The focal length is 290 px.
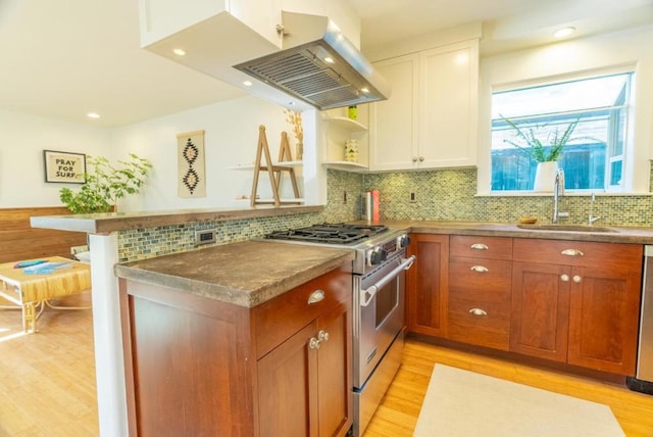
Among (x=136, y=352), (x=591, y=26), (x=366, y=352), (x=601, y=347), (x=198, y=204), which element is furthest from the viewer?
(x=198, y=204)

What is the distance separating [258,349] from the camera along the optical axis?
80 centimetres

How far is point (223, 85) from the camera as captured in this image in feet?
10.5

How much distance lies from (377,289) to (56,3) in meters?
2.63

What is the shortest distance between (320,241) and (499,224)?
172 cm

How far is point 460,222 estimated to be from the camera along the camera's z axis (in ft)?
8.36

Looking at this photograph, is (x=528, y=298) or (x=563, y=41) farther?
(x=563, y=41)

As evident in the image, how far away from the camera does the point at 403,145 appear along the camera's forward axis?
251 centimetres

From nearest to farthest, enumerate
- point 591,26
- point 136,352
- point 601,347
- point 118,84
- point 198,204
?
point 136,352 → point 601,347 → point 591,26 → point 118,84 → point 198,204

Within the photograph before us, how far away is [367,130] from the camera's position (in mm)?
2633

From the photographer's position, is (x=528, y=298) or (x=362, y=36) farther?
(x=362, y=36)

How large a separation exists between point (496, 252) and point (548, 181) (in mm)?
879

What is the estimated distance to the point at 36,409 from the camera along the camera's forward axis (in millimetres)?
1621

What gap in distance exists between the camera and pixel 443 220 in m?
2.67

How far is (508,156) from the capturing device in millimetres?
2557

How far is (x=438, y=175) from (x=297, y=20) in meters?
1.91

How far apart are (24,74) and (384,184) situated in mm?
3683

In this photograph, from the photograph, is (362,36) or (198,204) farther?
(198,204)

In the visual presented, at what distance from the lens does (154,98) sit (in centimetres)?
362

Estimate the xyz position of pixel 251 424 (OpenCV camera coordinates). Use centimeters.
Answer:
(-20, 56, 79)

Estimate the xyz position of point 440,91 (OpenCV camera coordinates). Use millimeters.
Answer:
(916, -1022, 2355)

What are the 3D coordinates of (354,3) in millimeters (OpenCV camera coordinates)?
(183, -1403, 1911)

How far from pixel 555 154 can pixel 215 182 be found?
3.64m
